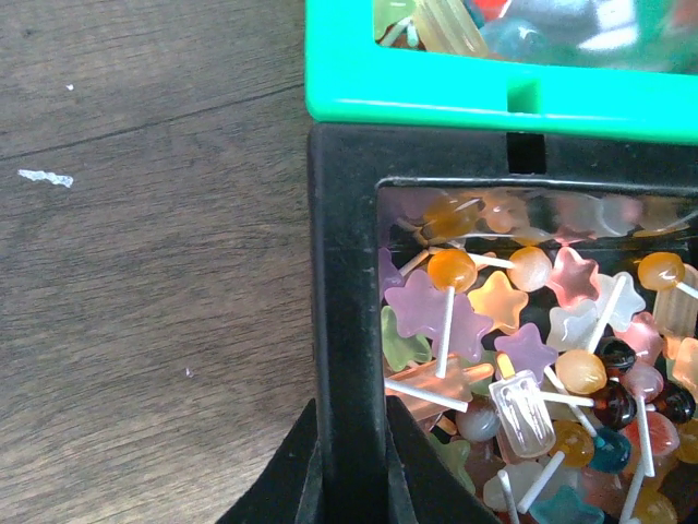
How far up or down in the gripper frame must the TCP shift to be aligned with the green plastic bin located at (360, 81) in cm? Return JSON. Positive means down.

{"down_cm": -7.0}

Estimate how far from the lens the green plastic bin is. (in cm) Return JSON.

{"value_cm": 6.5}

